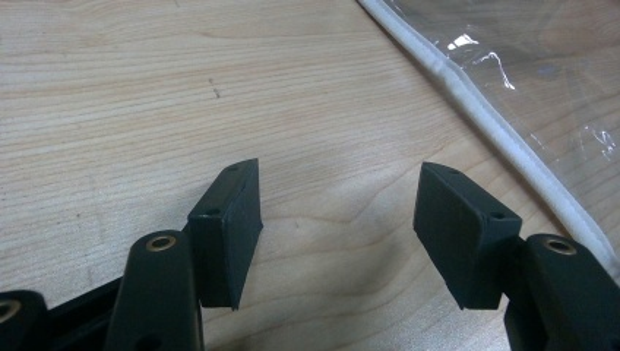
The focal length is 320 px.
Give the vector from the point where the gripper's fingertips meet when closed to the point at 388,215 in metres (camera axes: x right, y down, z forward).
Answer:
(0.019, 0.007, 0.005)

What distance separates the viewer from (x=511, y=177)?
13.7 cm

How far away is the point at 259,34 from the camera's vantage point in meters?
0.156

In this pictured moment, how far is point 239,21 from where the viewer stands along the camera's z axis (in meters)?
0.159

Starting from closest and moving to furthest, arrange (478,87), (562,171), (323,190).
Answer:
(323,190), (562,171), (478,87)

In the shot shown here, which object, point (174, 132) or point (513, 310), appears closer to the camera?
point (513, 310)

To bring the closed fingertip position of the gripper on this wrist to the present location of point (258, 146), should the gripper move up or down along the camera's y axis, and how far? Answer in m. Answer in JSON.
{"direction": "up", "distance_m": 0.019}

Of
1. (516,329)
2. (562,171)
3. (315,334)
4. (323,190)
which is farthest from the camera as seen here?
(562,171)

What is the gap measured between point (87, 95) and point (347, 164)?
0.343 ft

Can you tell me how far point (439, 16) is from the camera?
19.3cm

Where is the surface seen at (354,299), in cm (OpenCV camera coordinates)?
(1.4, 3.9, 10.1)

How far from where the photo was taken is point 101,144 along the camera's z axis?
113 millimetres

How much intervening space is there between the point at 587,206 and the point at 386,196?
0.090 meters

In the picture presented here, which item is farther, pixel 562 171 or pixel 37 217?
pixel 562 171

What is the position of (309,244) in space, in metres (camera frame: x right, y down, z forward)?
(0.000, 0.023, 0.108)

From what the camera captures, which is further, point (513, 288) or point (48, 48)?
point (48, 48)

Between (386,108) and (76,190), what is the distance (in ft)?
0.409

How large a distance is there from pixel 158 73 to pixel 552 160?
0.592 ft

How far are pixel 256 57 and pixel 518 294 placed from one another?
5.25 inches

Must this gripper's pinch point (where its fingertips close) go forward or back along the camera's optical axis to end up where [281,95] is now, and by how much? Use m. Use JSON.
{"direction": "forward", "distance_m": 0.025}

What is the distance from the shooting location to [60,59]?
128mm

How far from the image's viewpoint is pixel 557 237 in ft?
0.220

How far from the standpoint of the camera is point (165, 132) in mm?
120

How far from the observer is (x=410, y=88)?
0.155 m

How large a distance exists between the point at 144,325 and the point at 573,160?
183mm

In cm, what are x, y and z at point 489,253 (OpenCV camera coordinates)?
(3.9, 1.7, 7.0)

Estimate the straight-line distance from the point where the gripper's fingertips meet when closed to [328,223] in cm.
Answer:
1.0
